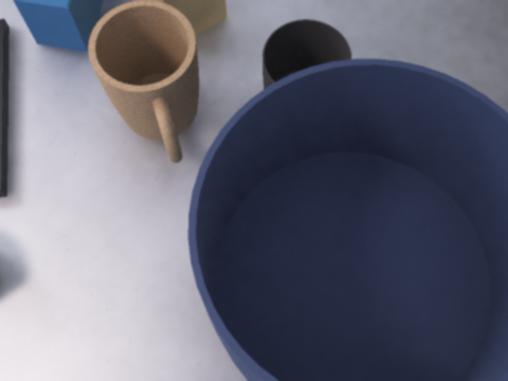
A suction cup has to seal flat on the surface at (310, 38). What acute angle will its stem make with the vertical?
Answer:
89 degrees
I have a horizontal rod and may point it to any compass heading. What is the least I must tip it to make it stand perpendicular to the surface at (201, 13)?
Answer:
0 degrees
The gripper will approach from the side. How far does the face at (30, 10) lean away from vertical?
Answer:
0 degrees
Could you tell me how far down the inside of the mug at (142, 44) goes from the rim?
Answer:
8.2 cm
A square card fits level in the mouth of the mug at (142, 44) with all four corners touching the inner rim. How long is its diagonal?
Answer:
6.4 cm
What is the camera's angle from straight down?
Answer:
21 degrees
